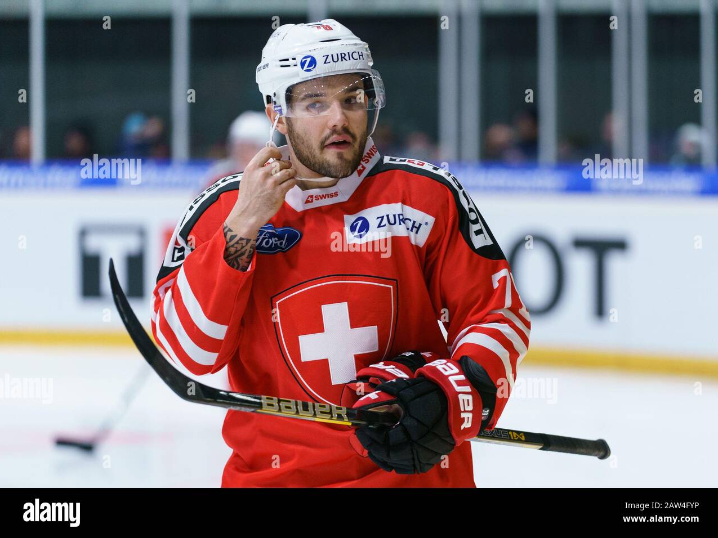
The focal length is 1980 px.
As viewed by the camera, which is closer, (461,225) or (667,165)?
(461,225)

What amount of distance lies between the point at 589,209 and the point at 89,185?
113 inches

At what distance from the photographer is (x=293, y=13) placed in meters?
12.5

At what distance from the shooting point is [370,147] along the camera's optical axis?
3.36 meters

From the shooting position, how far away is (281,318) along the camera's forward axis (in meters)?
3.15

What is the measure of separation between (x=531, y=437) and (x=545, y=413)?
16.3 feet

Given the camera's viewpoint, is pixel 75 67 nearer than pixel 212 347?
No

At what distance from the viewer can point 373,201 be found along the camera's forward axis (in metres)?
3.23

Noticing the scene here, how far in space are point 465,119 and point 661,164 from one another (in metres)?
1.20

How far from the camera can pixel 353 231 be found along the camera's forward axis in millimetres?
3176

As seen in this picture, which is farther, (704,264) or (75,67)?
(75,67)

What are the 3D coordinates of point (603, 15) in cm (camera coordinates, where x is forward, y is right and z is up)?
(1233, 152, 158)

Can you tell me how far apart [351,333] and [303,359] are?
0.30 ft

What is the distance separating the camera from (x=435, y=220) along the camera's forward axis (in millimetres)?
3185

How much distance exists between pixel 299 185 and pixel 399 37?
9.71 metres

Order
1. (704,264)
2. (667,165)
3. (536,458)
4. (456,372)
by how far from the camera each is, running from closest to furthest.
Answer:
1. (456,372)
2. (536,458)
3. (704,264)
4. (667,165)

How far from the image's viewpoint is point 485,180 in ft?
35.4

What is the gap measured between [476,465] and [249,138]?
1548 mm

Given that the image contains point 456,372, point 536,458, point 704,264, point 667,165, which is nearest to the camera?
point 456,372

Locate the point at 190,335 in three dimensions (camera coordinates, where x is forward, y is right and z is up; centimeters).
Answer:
(305, -26, -10)

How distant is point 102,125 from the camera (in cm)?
1278

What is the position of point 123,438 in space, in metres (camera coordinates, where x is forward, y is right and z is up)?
(7.90, -0.94, -0.67)

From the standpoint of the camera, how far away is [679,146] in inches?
452
